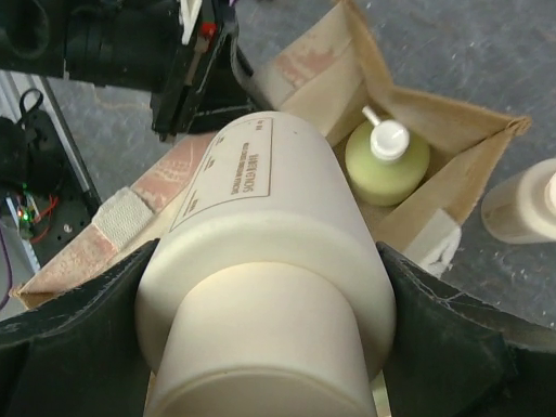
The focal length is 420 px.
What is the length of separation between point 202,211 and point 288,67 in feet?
0.75

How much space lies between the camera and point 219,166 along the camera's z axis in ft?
0.48

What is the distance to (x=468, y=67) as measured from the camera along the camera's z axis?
1.621 ft

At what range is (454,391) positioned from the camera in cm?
8.0

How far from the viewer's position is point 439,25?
50.6 cm

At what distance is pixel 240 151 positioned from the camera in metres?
0.15

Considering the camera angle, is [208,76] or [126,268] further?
[208,76]

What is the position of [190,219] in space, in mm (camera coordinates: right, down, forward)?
(-24, 3, 114)

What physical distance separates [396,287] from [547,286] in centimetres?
42.9

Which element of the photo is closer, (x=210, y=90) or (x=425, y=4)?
(x=210, y=90)

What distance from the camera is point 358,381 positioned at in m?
0.09

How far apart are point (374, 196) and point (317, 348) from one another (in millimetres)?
335

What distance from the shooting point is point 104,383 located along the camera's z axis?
9.1 centimetres

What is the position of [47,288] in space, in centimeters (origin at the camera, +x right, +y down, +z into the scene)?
(-16.3, 5.7, 29.5)

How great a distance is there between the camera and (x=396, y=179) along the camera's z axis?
0.39 metres

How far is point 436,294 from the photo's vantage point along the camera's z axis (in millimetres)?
98

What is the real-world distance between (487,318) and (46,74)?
0.26 metres

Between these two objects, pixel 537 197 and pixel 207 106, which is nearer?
pixel 207 106

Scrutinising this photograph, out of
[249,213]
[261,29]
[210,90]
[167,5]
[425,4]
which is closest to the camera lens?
[249,213]

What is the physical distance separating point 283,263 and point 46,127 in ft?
1.98

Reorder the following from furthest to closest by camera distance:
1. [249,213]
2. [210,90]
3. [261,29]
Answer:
[261,29] > [210,90] > [249,213]

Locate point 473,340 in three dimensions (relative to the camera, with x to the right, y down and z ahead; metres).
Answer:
(0.034, 0.023, 0.073)

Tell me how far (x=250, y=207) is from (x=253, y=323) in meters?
0.03
